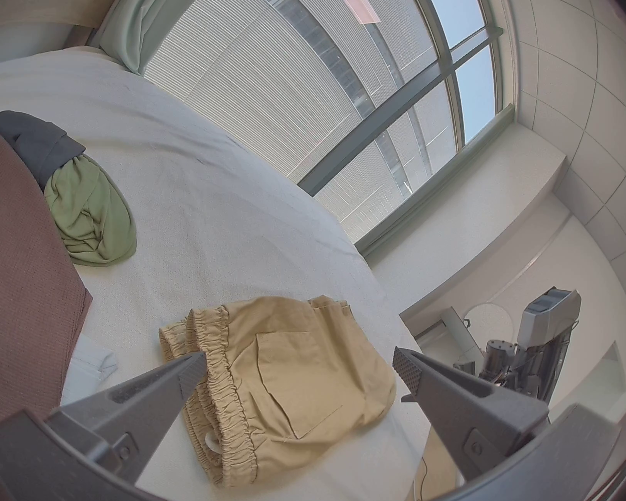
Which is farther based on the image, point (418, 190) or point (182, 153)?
point (418, 190)

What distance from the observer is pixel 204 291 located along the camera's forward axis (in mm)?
232

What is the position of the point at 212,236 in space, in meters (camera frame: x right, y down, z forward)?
(-0.168, -0.025, 0.313)

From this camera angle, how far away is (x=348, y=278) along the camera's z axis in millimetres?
775

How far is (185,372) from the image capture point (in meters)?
0.06

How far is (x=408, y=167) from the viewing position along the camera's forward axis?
1717 millimetres

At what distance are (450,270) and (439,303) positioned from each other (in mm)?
596

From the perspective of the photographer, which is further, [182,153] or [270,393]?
[182,153]

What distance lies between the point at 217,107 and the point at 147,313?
1.16m

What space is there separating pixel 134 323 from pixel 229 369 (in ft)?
0.34

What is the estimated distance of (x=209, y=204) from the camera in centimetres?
36.1

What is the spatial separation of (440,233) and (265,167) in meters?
1.76

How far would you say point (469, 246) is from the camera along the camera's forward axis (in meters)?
1.66

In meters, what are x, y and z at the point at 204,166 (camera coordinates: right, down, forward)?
(-0.278, -0.220, 0.449)

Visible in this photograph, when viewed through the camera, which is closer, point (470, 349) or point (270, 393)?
point (270, 393)

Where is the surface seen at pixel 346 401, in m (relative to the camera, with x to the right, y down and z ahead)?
(0.052, 0.218, 0.245)

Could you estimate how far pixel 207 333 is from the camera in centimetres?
14.2

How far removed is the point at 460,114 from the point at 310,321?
7.784ft

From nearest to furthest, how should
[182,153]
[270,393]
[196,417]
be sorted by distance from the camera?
[196,417] → [270,393] → [182,153]

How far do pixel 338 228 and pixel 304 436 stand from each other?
1317mm

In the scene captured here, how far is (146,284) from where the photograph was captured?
17.3cm

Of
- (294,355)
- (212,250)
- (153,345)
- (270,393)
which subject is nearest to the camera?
(153,345)

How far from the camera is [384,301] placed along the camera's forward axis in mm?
1025
